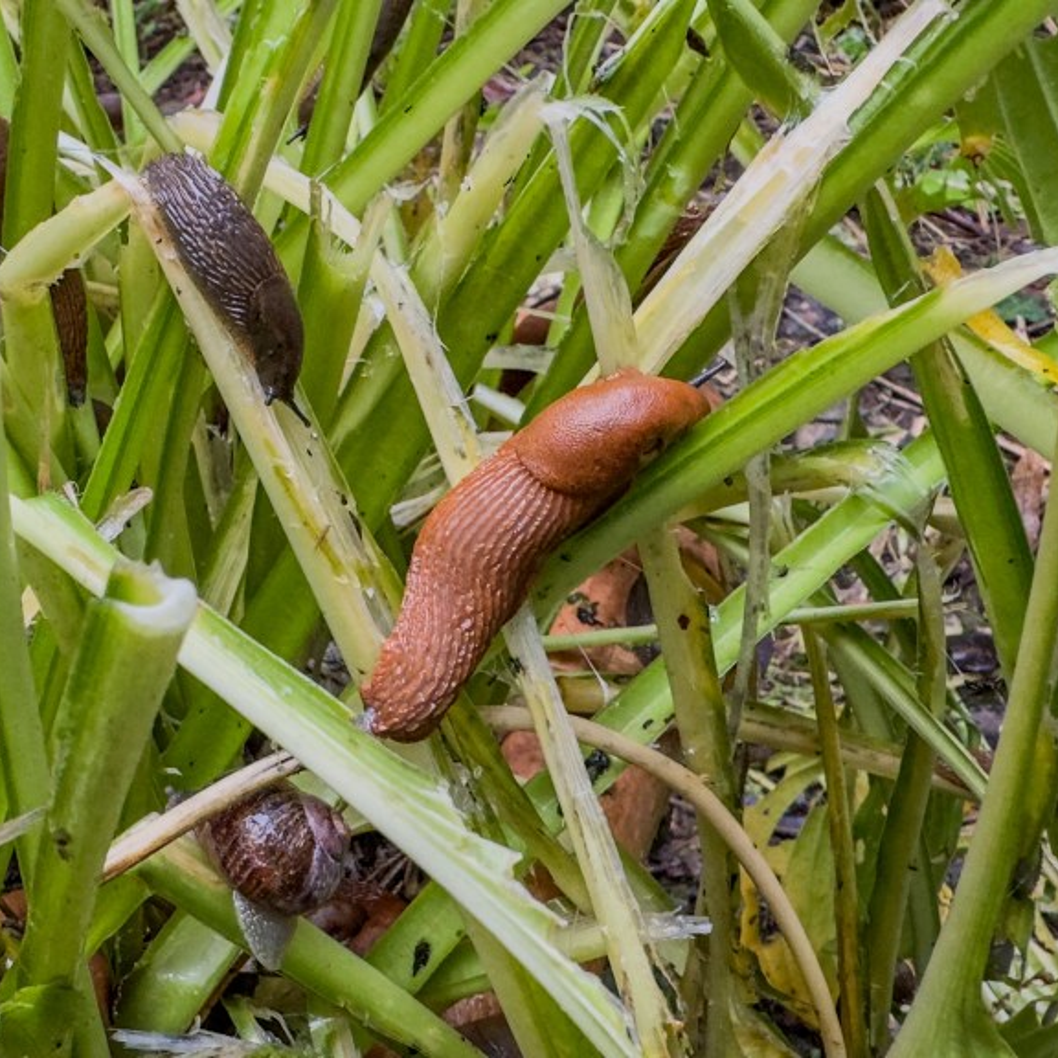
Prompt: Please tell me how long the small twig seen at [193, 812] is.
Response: I'd say 4.3 cm.

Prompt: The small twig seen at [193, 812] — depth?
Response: About 32.4 cm.

